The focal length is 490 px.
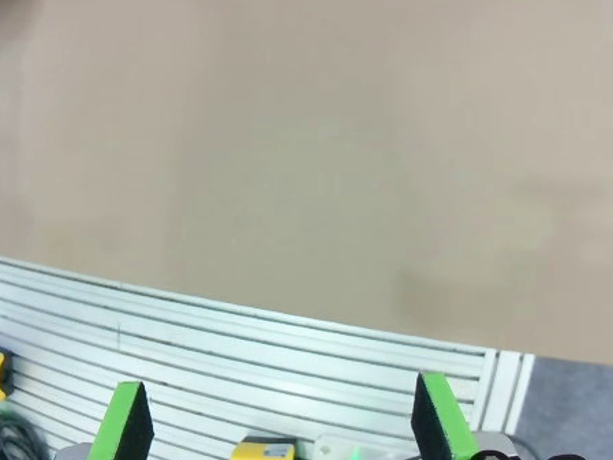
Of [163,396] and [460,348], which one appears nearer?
[460,348]

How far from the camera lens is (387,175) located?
0.414m

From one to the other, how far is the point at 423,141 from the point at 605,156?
16.3 cm

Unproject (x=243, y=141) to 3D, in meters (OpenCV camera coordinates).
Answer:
(-0.056, -0.080, 0.438)

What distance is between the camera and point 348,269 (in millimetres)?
427

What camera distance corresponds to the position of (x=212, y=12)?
1.428 ft

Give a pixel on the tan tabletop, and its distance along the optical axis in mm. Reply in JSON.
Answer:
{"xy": [288, 115], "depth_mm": 428}

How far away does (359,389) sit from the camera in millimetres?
572

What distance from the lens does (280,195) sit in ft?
1.428

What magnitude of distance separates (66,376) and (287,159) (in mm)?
513

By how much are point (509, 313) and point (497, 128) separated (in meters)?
0.156

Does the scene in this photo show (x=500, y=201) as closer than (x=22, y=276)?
Yes

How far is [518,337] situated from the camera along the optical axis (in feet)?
1.311

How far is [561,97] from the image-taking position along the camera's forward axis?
37.5 centimetres

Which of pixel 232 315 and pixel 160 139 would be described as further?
pixel 232 315

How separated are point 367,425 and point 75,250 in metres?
0.398

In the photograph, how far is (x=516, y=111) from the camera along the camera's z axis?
0.385m

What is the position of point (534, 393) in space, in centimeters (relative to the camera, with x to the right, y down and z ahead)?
(63.4, 44.3, 121.9)
